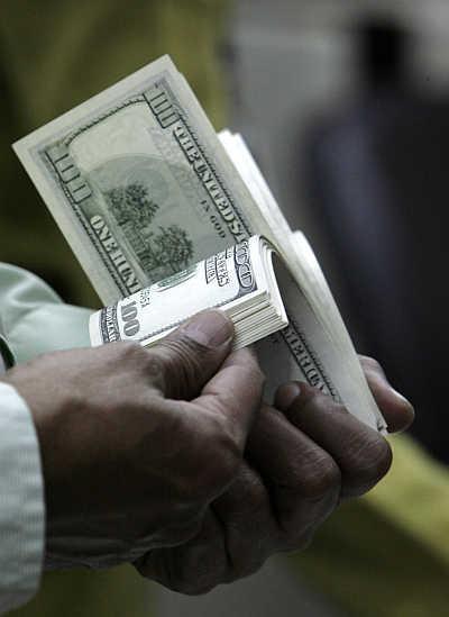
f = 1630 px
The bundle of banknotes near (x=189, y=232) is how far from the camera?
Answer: about 57.6cm
